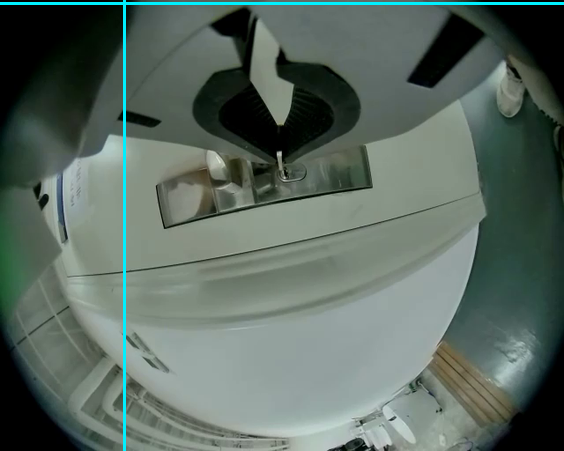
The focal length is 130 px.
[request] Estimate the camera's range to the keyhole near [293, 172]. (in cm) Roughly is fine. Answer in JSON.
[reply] {"answer_cm": 17}
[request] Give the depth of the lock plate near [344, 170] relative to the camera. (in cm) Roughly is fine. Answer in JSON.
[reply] {"answer_cm": 18}
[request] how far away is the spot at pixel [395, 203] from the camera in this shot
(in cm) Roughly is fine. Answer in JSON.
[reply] {"answer_cm": 19}
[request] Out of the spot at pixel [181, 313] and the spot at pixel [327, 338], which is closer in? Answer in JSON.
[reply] {"answer": "spot at pixel [181, 313]"}
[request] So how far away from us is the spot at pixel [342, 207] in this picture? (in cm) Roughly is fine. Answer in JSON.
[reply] {"answer_cm": 18}
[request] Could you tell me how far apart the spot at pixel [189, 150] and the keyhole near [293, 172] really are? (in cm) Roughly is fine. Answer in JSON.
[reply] {"answer_cm": 15}
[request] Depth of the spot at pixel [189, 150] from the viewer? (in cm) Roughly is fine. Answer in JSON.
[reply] {"answer_cm": 16}
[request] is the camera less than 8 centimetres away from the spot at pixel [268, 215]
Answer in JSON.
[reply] {"answer": false}
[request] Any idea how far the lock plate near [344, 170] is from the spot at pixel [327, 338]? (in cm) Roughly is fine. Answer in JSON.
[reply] {"answer_cm": 31}
